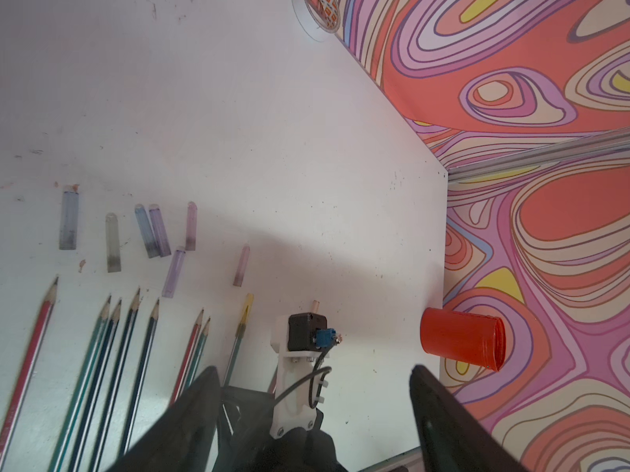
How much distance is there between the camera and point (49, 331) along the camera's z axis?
21.4 centimetres

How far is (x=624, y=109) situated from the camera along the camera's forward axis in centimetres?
57.4

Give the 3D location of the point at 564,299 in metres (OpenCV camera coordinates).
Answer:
(0.572, 0.135, 0.608)

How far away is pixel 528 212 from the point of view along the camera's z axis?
2.325 feet

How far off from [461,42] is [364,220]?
0.376 metres

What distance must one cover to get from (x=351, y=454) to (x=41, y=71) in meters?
0.600

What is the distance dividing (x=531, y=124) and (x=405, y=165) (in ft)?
1.076

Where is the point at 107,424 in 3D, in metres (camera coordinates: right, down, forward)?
(-0.183, 0.155, 0.234)

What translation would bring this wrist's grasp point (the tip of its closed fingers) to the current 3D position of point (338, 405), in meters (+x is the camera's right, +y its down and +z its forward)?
(0.038, 0.209, 0.337)

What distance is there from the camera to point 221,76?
1.082ft

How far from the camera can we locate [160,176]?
277 mm

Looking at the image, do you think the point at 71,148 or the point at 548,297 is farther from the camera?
the point at 548,297

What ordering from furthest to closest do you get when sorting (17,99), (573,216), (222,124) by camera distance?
(573,216), (222,124), (17,99)

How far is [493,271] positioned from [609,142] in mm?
384

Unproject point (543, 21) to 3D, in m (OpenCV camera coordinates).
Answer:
(0.401, -0.353, 0.457)

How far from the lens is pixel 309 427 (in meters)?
0.233

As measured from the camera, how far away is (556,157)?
0.698 metres

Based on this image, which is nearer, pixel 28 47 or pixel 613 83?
pixel 28 47

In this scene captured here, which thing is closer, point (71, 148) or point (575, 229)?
point (71, 148)

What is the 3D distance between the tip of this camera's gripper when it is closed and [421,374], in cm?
3.7

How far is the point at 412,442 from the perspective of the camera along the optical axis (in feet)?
1.909

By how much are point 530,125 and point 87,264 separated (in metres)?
0.898

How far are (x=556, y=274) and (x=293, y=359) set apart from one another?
71.3cm

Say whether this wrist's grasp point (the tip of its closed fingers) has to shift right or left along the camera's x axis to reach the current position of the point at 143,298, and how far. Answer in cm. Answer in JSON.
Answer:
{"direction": "left", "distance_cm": 16.8}

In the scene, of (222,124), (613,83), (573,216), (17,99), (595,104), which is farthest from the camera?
(573,216)

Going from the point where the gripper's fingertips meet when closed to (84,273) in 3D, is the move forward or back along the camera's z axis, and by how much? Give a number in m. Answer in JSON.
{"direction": "forward", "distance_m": 0.135}

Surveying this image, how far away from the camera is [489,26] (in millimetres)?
479
